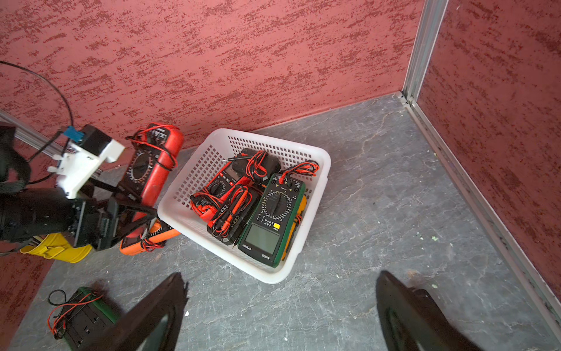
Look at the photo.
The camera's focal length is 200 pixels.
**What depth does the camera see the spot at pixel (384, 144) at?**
0.505 meters

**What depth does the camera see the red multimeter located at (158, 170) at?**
0.331 meters

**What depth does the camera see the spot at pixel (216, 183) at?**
0.512 meters

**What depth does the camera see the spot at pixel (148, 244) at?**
0.494 meters

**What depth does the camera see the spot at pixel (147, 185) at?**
0.327 meters

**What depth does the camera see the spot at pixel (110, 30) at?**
0.445 meters

